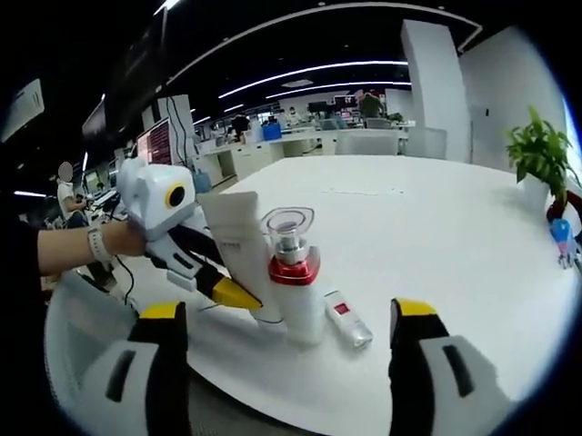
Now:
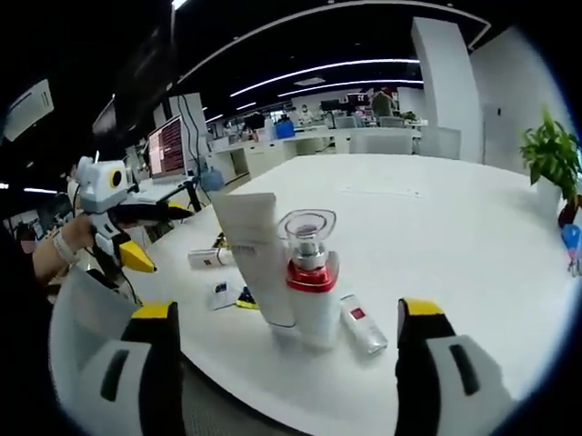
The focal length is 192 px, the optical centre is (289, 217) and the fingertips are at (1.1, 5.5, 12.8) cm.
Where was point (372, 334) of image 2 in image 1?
[356, 328]
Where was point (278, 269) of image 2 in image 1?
[262, 264]
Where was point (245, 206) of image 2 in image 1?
[230, 205]
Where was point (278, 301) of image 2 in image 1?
[264, 296]
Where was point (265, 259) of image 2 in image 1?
[250, 254]
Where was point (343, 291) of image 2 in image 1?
[327, 287]
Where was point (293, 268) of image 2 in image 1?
[276, 263]
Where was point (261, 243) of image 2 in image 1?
[245, 240]
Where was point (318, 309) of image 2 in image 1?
[301, 303]
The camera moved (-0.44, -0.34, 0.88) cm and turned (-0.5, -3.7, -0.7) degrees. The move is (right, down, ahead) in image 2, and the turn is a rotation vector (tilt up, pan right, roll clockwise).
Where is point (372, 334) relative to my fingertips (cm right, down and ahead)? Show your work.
In image 1: (356, 328)
Lens distortion: too large to triangulate
Depth: about 15.9 cm
Right of the camera: about 8.7 cm
Down from the camera: about 12.3 cm
Offset = (right, down, depth) - fingertips = (8.7, 12.3, 15.9) - (1.1, 5.5, 12.8) = (7.6, 6.8, 3.1) cm
Would closing now pinch that exact spot? no
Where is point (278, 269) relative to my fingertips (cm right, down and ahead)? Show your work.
In image 1: (262, 264)
Lens distortion: small
Without the rotation = (262, 264) rotated by (0.5, 3.7, 0.7) degrees = (274, 262)
Shift in y = 262 - 269 = -7 px, too small to triangulate
Depth: about 14.7 cm
Right of the camera = (x - centre x) * depth / focal length = (278 - 289) * 14.7 / 192 = -0.8 cm
Down from the camera = (y - centre y) * depth / focal length = (269 - 217) * 14.7 / 192 = 4.0 cm
Offset = (right, down, depth) - fingertips = (-0.8, 4.0, 14.7) - (1.1, 5.5, 12.8) = (-1.9, -1.5, 1.9) cm
Would closing now pinch that exact spot? no
